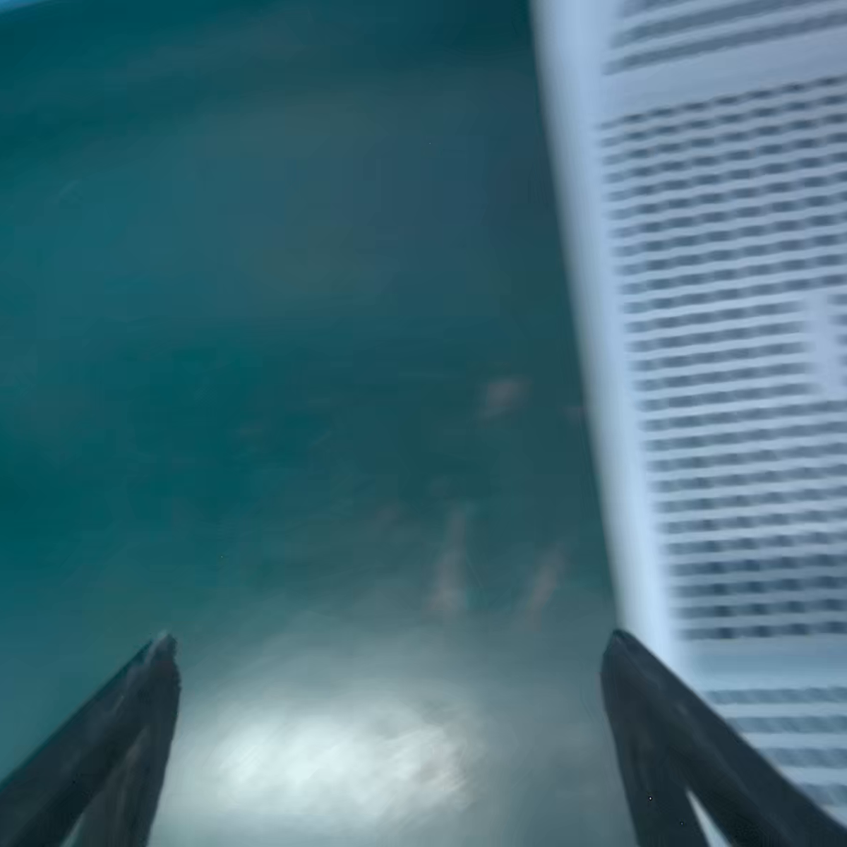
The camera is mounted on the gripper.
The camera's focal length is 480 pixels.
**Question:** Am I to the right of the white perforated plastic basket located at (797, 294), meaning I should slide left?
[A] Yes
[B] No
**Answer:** [B]

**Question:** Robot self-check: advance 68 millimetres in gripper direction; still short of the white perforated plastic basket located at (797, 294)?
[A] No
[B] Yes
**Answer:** [B]

